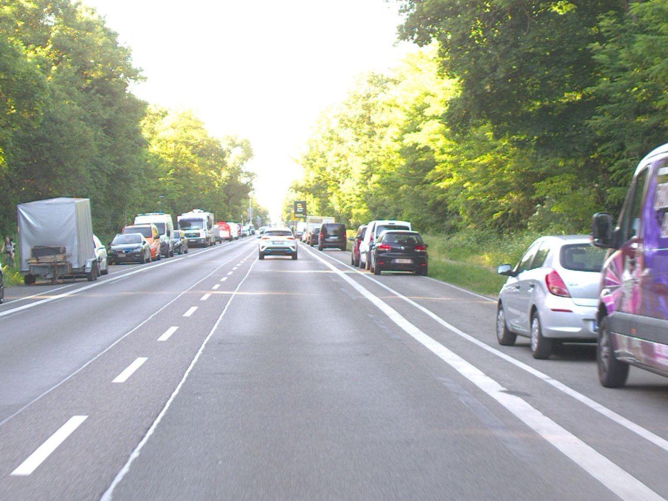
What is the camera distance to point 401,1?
49.6 metres

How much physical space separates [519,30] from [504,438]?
34.7 metres

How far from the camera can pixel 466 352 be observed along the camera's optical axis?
2056 centimetres

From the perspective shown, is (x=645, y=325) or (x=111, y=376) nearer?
(x=645, y=325)

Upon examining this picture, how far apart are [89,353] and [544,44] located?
27.3 meters

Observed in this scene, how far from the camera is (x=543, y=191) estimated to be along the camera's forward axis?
7177 centimetres

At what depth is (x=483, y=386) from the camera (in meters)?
15.9

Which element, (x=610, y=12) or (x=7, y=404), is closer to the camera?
(x=7, y=404)

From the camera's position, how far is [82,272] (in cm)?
4845

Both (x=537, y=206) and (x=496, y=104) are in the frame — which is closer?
(x=496, y=104)

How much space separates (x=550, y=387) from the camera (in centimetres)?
1594

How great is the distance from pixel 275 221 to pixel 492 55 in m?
30.2

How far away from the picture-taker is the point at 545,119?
47899 millimetres

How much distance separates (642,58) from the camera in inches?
1634

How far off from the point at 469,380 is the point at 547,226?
5161 centimetres

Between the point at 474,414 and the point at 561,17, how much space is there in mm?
33128

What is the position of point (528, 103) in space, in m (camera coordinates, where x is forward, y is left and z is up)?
(47.47, -5.65, 4.24)

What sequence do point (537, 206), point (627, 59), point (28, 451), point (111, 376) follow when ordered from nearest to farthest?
point (28, 451) < point (111, 376) < point (627, 59) < point (537, 206)

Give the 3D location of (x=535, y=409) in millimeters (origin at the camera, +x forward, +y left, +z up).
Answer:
(13901, -1710, -1344)

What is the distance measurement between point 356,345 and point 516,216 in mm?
59638

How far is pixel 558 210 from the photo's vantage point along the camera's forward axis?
67.1m

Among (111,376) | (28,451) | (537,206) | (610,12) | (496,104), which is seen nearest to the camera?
(28,451)

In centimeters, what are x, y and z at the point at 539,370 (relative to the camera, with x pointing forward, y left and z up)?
(1787, -225, -130)
